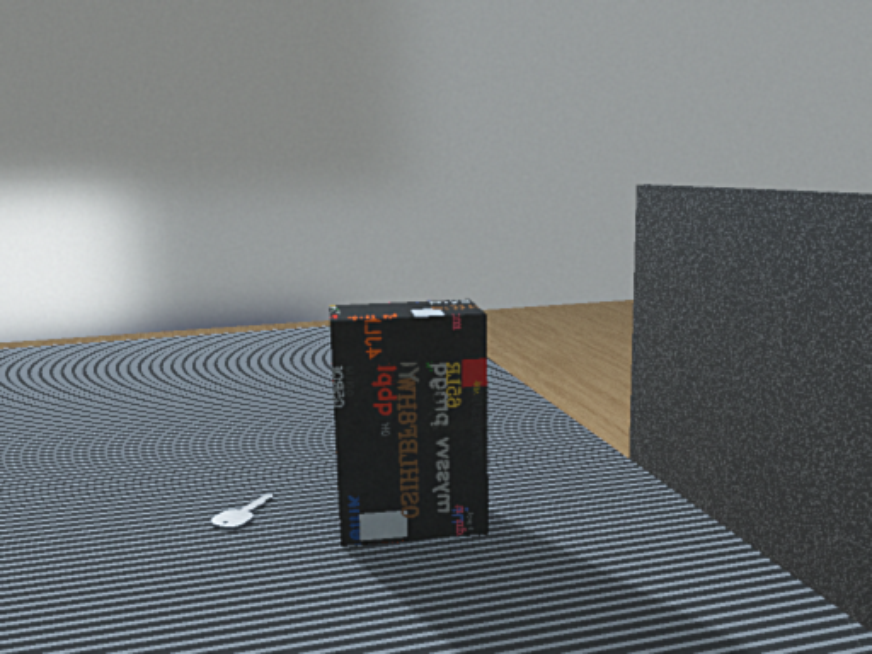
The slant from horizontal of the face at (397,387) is 90 degrees.
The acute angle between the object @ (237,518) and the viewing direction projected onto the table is 25 degrees.
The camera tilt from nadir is 79 degrees.
